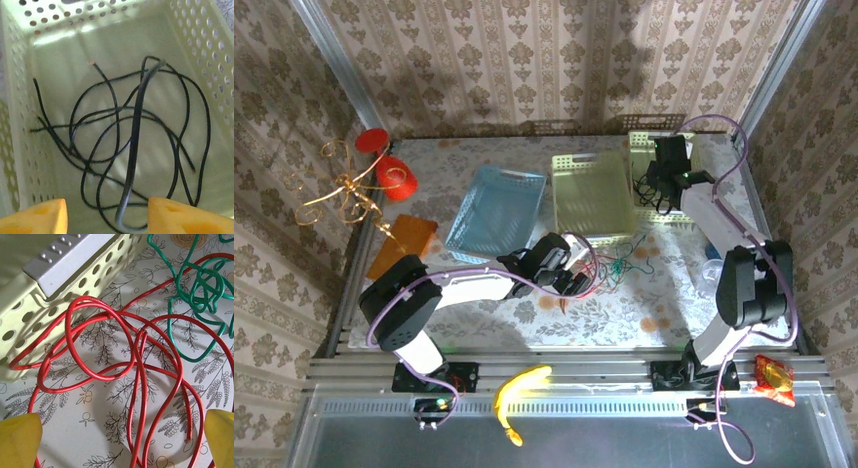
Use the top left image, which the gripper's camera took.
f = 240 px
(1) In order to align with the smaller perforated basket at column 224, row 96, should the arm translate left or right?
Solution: Right.
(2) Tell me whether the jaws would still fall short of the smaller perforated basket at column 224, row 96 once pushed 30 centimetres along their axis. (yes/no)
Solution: No.
